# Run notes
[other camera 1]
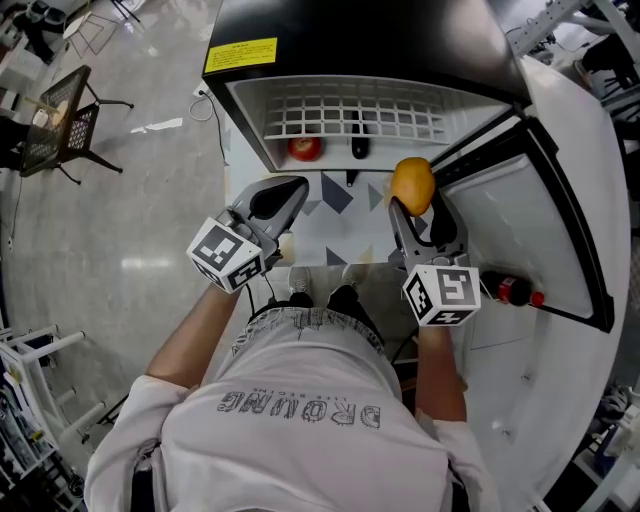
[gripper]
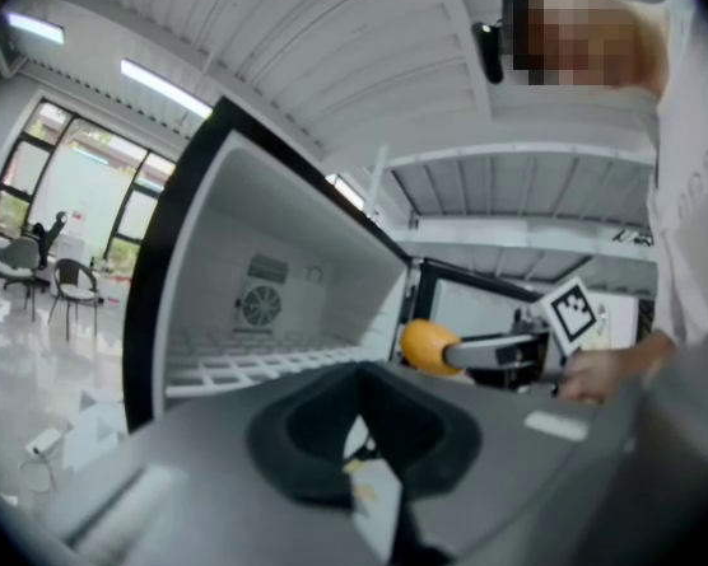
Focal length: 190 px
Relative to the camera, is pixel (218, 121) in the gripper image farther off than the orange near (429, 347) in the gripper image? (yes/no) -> no
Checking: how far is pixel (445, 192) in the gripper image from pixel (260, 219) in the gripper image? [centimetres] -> 110.0
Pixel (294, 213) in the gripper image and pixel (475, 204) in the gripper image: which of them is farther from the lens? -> pixel (475, 204) in the gripper image
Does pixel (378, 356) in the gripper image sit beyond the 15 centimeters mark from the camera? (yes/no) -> yes
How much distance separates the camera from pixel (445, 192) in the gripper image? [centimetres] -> 100.5
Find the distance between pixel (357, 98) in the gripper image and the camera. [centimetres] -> 132.0
